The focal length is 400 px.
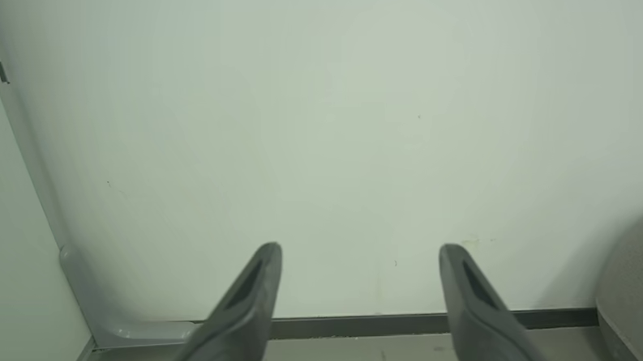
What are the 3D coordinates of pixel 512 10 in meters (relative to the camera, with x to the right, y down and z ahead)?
(0.243, -0.217, 0.509)

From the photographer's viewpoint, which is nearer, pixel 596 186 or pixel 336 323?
pixel 596 186

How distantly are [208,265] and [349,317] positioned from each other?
0.27 meters

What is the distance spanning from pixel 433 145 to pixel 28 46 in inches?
21.04

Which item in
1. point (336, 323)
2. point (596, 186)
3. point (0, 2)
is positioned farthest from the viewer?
point (336, 323)

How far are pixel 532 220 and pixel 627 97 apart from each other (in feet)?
0.74

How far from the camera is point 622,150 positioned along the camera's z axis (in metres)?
0.57

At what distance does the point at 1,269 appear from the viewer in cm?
47.5

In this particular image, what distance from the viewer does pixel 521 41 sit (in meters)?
0.52

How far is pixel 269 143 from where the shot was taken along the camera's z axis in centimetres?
57.9

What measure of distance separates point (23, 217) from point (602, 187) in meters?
0.84

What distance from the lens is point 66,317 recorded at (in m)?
0.58

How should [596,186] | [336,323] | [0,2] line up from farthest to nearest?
[336,323], [596,186], [0,2]

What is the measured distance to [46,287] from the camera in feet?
1.80

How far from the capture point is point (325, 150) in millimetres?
582

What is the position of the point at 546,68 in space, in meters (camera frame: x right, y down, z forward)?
(0.308, -0.155, 0.533)

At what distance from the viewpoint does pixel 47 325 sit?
1.763 ft

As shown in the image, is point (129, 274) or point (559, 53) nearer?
point (559, 53)

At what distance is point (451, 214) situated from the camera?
0.62 m

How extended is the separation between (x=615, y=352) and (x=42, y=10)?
37.70 inches

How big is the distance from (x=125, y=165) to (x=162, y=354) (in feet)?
1.12

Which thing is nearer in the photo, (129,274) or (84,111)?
(84,111)

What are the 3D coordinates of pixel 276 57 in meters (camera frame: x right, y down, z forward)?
(-0.055, -0.154, 0.536)
